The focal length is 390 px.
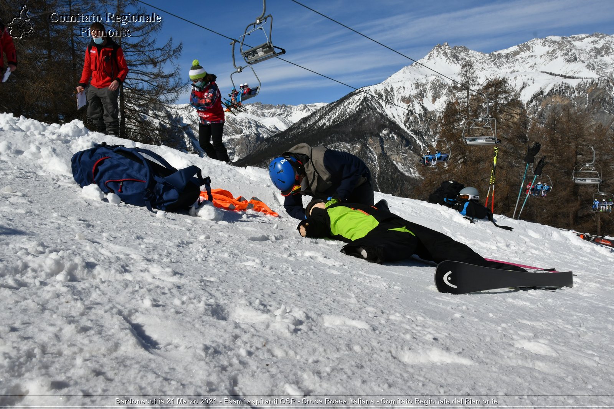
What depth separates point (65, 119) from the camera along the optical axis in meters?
13.2

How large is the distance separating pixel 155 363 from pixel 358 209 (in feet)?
9.26

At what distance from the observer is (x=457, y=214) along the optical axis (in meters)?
7.89

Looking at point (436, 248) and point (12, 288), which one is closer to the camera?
point (12, 288)

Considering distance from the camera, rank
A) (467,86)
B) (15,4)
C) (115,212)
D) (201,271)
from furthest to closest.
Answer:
(467,86)
(15,4)
(115,212)
(201,271)

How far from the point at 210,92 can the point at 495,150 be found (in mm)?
11747

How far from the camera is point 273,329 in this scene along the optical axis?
59.1 inches

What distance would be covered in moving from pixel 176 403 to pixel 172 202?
2.85 m

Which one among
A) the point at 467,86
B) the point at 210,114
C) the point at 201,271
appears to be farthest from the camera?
the point at 467,86

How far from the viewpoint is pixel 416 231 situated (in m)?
3.53

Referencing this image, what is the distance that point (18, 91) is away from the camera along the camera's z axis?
12.4 m

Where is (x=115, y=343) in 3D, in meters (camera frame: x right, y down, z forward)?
(-0.60, 0.44, 1.23)

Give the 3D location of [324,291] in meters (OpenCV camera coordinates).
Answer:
(0.09, 0.47, 2.10)

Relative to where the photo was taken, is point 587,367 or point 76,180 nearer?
point 587,367

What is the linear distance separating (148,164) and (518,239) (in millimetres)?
6492

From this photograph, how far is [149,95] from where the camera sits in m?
16.0

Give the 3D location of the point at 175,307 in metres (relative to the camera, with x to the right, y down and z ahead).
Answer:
(-0.53, 0.41, 1.57)

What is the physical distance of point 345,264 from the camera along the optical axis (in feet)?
9.66

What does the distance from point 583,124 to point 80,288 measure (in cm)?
3519

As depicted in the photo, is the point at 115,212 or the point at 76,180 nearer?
the point at 115,212

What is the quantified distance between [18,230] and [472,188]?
28.8 ft

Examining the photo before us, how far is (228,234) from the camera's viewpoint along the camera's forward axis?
3301 millimetres

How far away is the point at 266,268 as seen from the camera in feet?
7.90
